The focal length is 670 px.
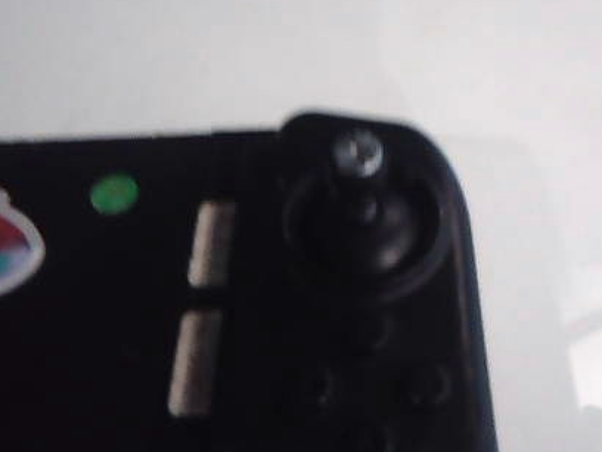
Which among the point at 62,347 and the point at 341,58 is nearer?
the point at 62,347

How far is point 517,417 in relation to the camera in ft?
0.453

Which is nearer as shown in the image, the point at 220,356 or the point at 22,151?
the point at 220,356

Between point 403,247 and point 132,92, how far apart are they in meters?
0.118

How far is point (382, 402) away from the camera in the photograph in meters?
0.099

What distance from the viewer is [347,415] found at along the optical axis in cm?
9.8

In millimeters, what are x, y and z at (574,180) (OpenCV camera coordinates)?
(70, -11, 168)

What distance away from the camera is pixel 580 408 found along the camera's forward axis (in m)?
0.137

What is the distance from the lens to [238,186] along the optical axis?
13.9 cm

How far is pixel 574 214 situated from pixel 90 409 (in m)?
0.118

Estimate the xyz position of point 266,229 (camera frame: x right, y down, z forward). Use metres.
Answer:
(-0.007, 0.001, 0.128)

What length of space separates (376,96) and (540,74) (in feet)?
0.155

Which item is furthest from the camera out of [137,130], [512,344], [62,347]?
[137,130]

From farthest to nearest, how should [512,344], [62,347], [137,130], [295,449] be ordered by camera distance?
[137,130] → [512,344] → [62,347] → [295,449]

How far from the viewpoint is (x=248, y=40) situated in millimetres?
211

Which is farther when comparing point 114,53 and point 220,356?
point 114,53

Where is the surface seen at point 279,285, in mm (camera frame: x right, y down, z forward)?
(-4, 11, 120)

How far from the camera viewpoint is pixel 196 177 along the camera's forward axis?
0.144 meters

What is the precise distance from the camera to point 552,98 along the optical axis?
0.601 ft

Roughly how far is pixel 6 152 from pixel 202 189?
0.048m

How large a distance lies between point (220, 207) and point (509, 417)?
74 millimetres

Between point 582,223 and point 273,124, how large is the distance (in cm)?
8.7

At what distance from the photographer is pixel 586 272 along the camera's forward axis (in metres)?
0.153
